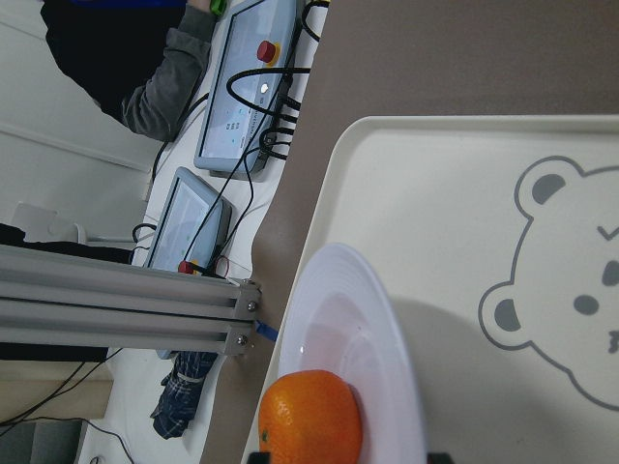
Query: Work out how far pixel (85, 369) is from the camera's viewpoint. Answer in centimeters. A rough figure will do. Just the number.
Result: 99
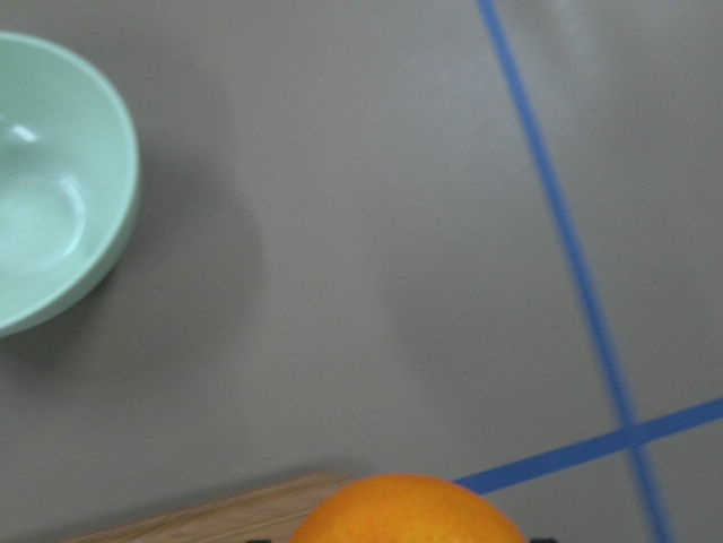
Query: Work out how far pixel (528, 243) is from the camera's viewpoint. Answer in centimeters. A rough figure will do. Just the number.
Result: 28
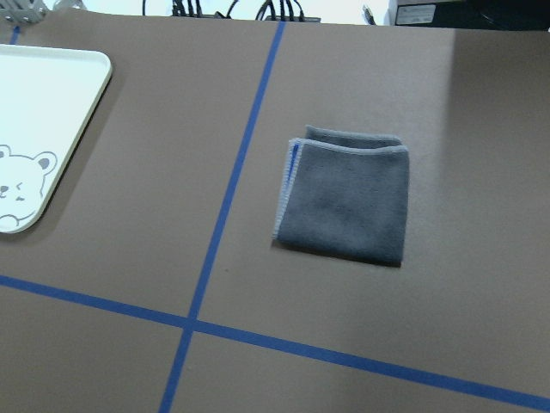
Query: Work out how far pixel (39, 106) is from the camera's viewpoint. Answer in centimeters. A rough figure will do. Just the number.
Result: 52
